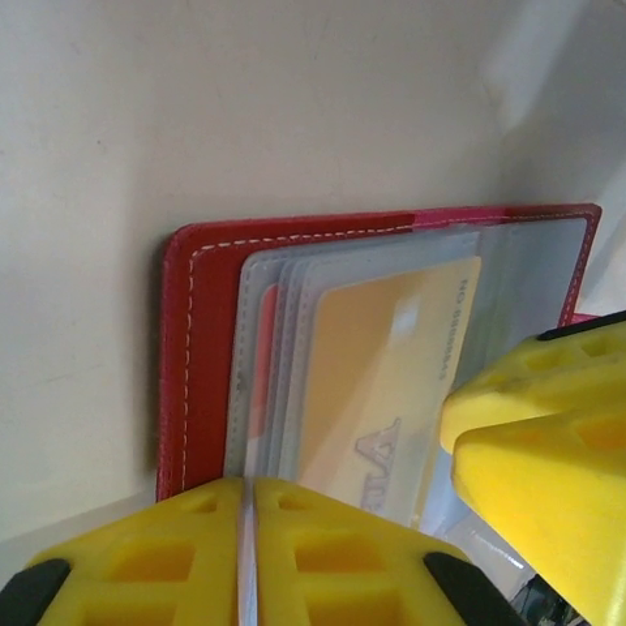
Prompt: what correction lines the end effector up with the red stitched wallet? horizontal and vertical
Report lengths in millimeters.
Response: left: 6 mm, up: 47 mm

